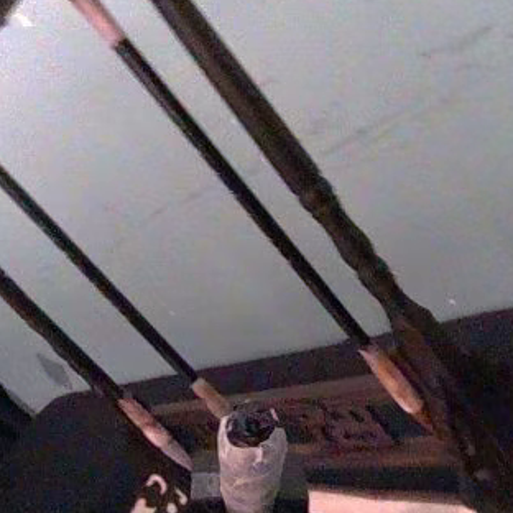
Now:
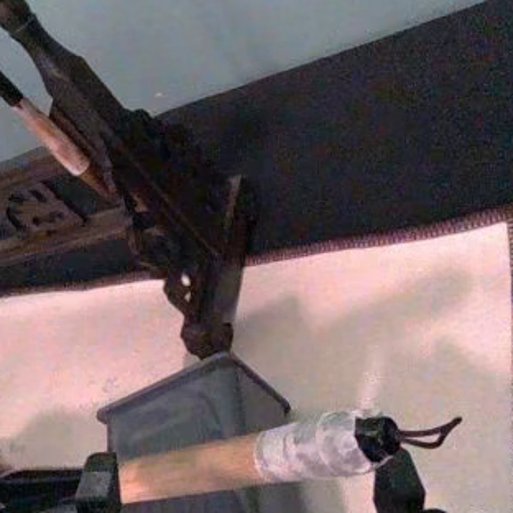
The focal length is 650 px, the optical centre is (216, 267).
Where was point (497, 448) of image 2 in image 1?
out of view
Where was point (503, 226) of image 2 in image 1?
out of view
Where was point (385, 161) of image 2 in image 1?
out of view
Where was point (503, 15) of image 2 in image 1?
out of view
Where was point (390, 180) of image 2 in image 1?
out of view
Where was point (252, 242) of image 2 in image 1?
out of view
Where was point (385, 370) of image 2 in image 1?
out of view
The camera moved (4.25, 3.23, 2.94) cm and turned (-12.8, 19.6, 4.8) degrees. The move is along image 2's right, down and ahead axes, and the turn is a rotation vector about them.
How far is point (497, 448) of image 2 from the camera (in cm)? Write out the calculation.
In image 1: out of view, so can't triangulate
Depth ≈ 21.2 cm
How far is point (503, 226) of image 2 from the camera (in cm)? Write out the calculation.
In image 1: out of view, so can't triangulate
Depth ≈ 25.5 cm
